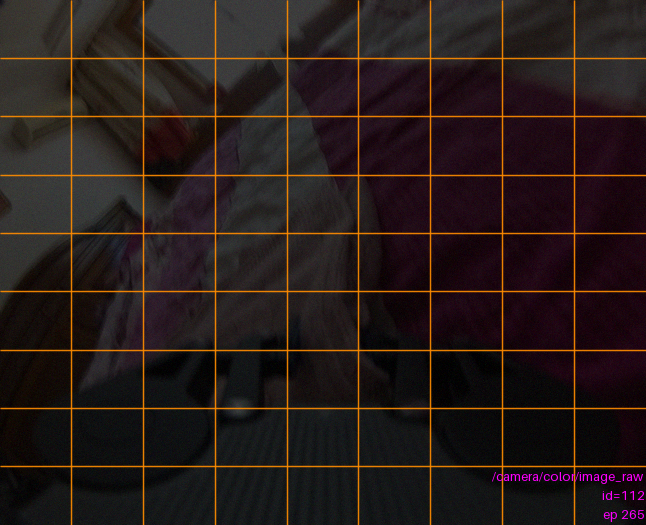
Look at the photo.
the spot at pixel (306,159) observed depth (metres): 0.417
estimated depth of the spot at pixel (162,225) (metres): 1.169
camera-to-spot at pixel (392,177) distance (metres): 0.223
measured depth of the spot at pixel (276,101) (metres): 0.905
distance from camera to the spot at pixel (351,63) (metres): 0.664
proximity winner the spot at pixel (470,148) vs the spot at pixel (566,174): spot at pixel (566,174)
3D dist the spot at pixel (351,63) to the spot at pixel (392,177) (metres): 0.610
